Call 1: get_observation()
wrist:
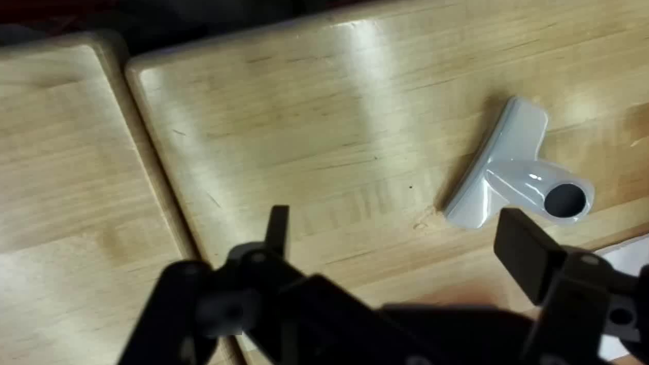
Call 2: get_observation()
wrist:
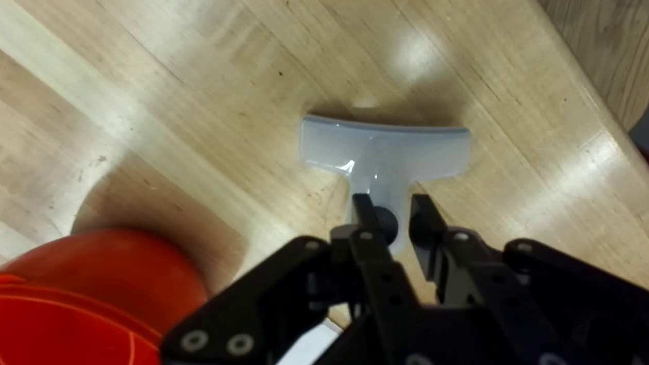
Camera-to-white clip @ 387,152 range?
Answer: 19.4 cm.
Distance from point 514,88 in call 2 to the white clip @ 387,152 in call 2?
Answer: 7.4 cm.
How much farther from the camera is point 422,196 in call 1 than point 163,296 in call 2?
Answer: 5.3 cm.
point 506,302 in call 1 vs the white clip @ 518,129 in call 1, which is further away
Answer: Point 506,302 in call 1.
